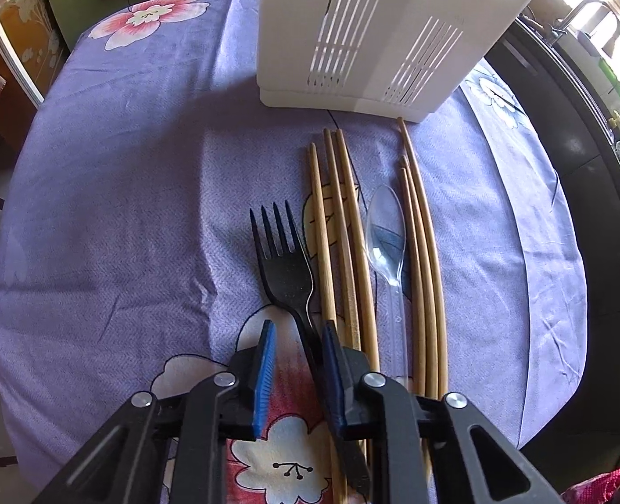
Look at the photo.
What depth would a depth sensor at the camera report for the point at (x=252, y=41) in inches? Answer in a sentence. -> The z-distance from the camera to the point at (x=252, y=41) is 7.3 inches.
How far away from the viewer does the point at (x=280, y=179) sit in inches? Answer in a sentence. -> The point at (x=280, y=179) lies at roughly 6.0 inches from the camera.
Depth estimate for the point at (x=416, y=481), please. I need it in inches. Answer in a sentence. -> From the viewpoint of this photo, the point at (x=416, y=481) is 1.5 inches away.
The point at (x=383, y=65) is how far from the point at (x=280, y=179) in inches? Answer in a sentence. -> The straight-line distance between the point at (x=280, y=179) and the point at (x=383, y=65) is 3.8 inches.
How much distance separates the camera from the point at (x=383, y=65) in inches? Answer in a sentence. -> In camera coordinates, the point at (x=383, y=65) has a depth of 5.1 inches.
